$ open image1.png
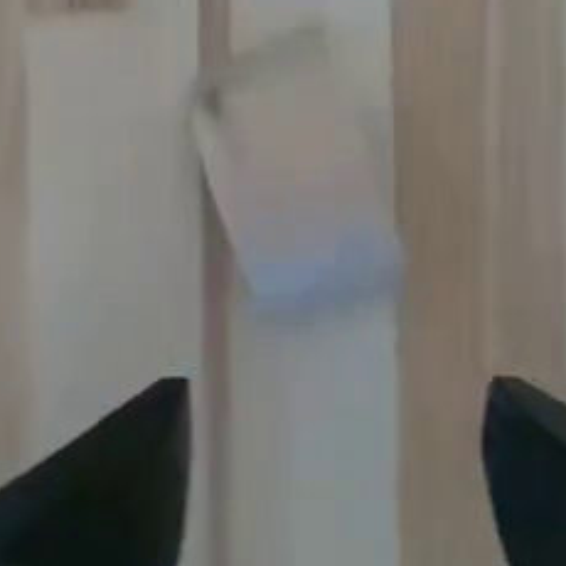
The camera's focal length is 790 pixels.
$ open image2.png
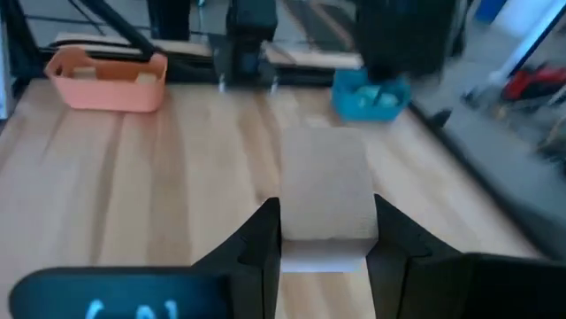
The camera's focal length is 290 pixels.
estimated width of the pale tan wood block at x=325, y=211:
3 cm
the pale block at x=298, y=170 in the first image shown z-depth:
18 cm
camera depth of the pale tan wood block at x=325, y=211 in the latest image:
9 cm
